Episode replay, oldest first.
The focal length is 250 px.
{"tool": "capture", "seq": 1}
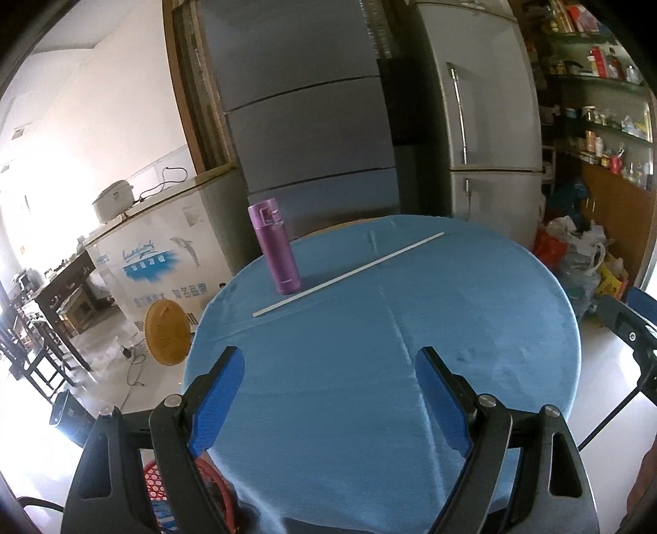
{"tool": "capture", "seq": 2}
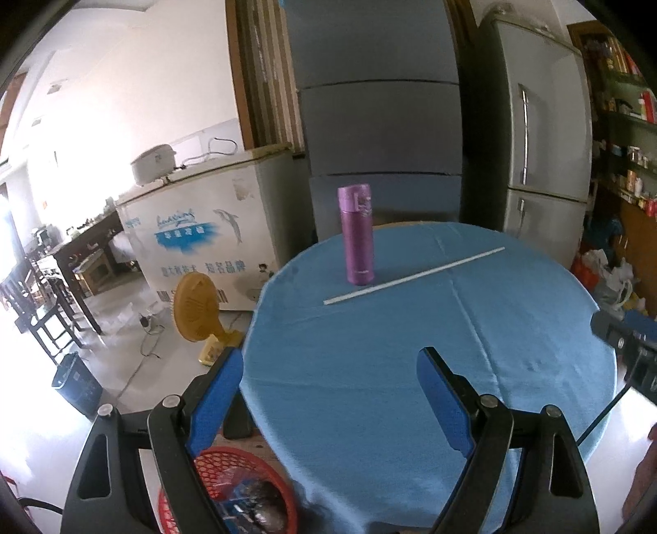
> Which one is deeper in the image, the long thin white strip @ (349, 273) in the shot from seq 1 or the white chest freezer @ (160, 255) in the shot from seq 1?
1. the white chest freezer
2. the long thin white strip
1. the white chest freezer
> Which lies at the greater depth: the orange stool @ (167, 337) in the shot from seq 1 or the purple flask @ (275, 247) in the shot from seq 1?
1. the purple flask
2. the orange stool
2. the orange stool
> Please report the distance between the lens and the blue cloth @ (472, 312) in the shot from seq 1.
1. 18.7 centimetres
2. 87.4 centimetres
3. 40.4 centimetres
3. 40.4 centimetres
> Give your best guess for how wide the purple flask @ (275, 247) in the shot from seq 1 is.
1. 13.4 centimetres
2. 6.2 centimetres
2. 6.2 centimetres
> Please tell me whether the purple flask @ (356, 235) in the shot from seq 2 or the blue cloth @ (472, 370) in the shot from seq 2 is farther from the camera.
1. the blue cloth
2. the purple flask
2. the purple flask
